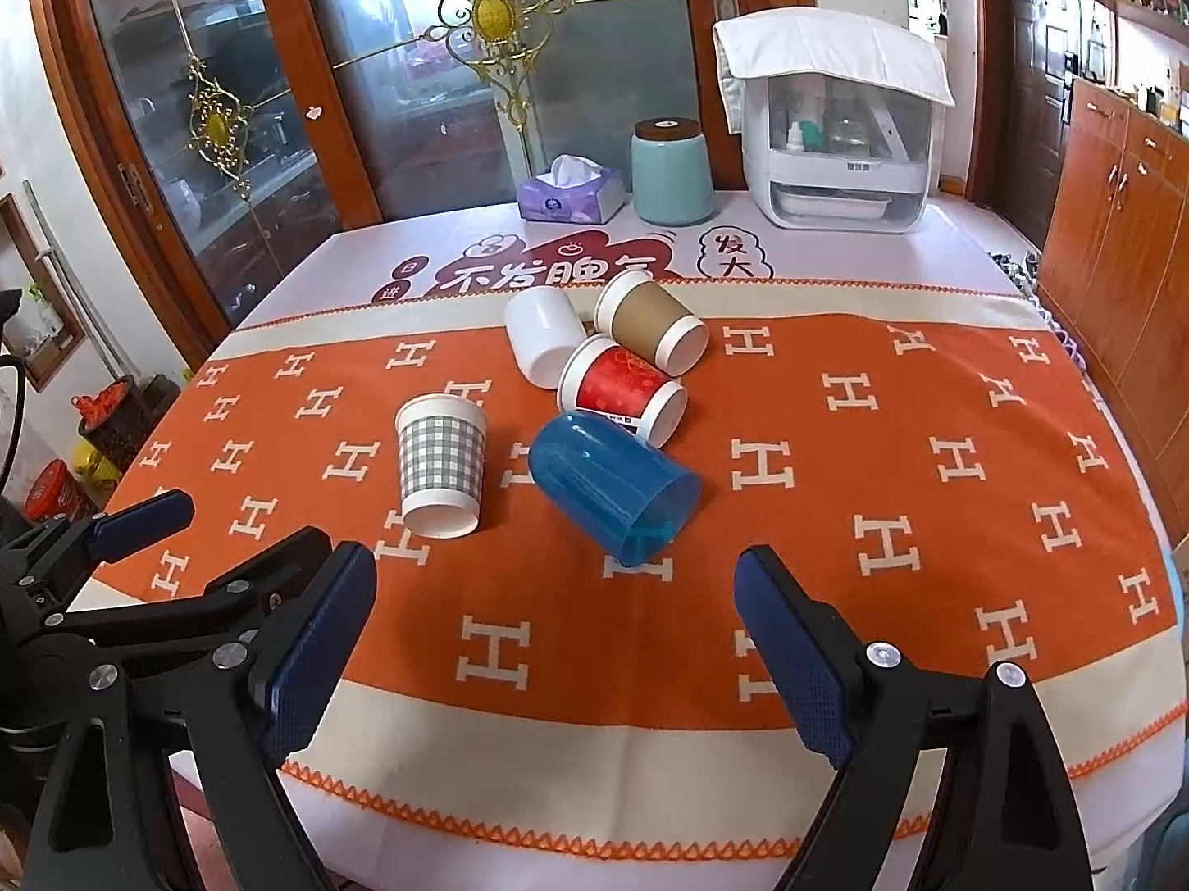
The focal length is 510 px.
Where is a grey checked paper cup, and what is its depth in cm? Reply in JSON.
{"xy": [441, 462], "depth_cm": 39.1}
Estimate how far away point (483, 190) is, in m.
1.019
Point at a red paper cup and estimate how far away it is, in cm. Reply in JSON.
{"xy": [620, 391], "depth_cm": 41.5}
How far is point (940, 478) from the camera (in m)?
0.356
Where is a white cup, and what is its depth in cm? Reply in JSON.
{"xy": [544, 335], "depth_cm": 48.4}
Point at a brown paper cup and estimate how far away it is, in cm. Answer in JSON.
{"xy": [650, 321], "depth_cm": 48.0}
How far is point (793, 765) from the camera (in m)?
0.225
